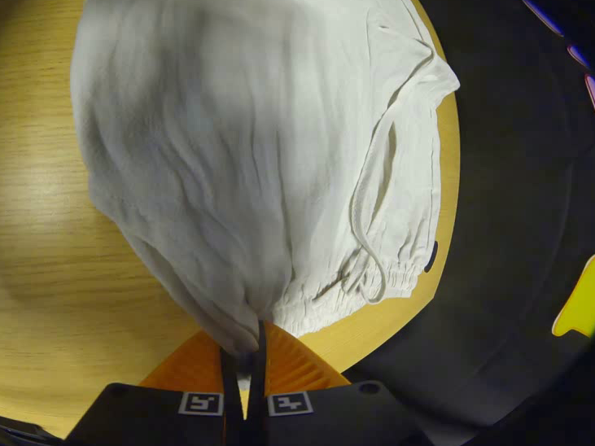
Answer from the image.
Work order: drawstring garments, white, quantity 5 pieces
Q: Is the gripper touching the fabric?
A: Yes, it is.
Q: What's the camera's distance to pixel (394,131)? Roughly is fine.
A: About 21 centimetres
Q: I'd like the distance from the camera to the gathered waist @ (337,283). Roughly is fine.
A: About 20 centimetres
Q: Quick one: pixel (386,358) nearer the lens than the spot @ (239,137)? Reply YES or NO.
A: NO
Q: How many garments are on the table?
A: There is one garment.
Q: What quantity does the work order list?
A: 5 pieces
Q: Tell me how far into the scene pixel (309,135) sits, measured from the camera. Roughly is fine.
A: About 15 centimetres
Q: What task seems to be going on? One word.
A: Folding
